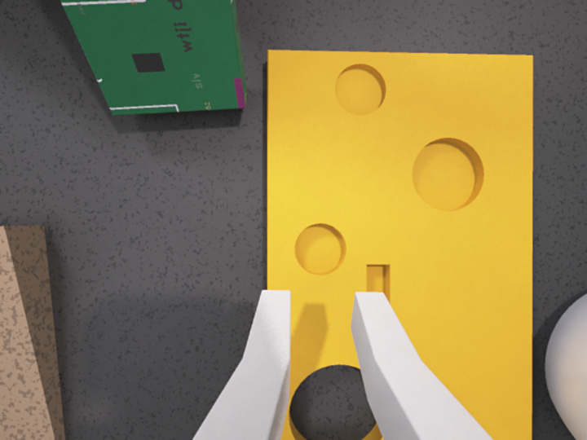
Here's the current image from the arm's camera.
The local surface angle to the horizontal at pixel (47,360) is 90 degrees.
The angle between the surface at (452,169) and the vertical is 90 degrees.
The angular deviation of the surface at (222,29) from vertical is 45 degrees.
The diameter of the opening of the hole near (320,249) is 0.8 in.
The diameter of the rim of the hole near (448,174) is 1.2 in.
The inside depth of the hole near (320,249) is 0.2 in.
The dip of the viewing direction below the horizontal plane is 88 degrees.
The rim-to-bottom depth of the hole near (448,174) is 0.2 in.
